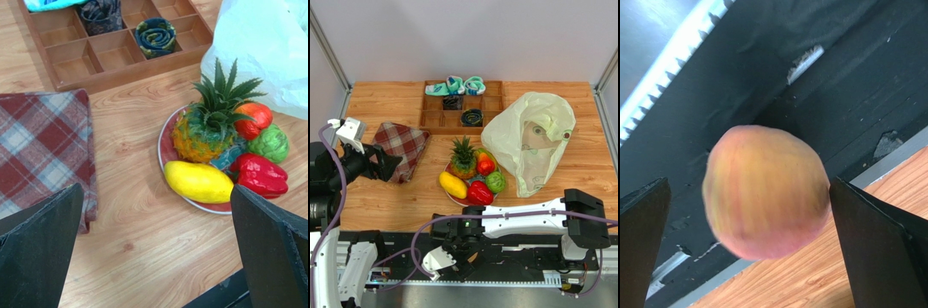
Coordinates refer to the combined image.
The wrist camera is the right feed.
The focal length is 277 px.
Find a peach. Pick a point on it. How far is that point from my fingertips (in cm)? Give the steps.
Where the fingertips would meet: pixel (749, 185), depth ≈ 14.9 cm
Peach: pixel (769, 186), depth ≈ 13.6 cm
Ahead = object depth − fingertip depth = 13.6 − 14.9 = -1.3 cm
Right of the fingertips ≈ 1.0 cm
Down from the fingertips ≈ -0.1 cm
Distance = √(ahead² + right² + down²) = √((-1.3)² + 1.0² + (-0.1)²) = 1.6 cm
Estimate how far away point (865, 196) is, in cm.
11.4
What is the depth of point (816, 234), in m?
0.15
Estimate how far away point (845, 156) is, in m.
0.20
